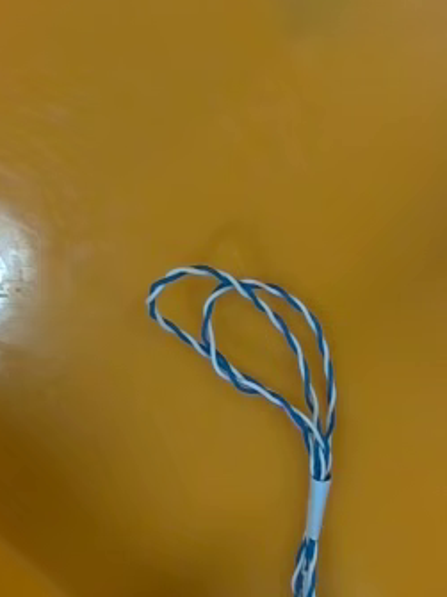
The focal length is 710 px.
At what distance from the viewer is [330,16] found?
15.8cm

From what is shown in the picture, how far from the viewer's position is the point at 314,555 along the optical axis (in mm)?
197

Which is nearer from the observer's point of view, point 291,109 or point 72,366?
point 291,109

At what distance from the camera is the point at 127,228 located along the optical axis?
0.18 m

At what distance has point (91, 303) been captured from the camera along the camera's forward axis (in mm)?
183

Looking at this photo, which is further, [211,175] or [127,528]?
[127,528]

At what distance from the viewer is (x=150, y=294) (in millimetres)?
180

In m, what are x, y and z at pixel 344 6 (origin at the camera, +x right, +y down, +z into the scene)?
(0.027, -0.066, 0.157)

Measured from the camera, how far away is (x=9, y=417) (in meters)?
0.19

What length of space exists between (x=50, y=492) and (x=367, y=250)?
0.11 m

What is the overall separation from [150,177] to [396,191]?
6.0 centimetres

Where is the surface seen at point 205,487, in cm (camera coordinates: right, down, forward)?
(-0.5, 5.3, 19.7)

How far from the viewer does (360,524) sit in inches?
7.77

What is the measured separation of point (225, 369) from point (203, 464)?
3.0cm

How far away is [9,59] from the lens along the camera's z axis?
0.17 m

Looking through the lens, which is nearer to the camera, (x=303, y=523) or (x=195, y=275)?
(x=195, y=275)

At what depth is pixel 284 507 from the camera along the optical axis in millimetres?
197

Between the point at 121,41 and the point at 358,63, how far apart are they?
55mm

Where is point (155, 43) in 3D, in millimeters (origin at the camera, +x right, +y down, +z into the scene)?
(-15, -58, 162)

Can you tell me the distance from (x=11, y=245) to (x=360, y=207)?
3.42 inches
